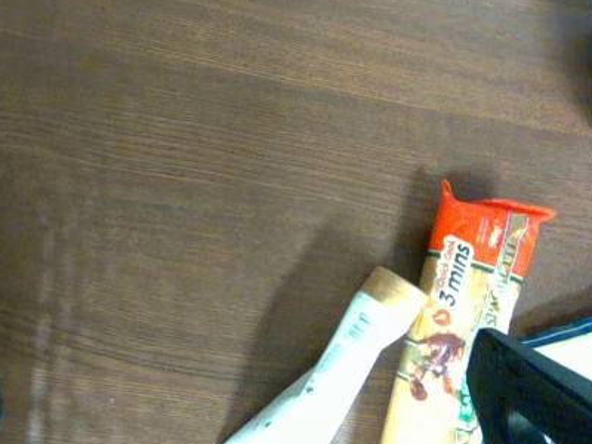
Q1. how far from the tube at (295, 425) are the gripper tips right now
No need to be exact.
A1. about 32 cm

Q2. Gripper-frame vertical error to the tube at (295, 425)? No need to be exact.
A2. 26 cm down

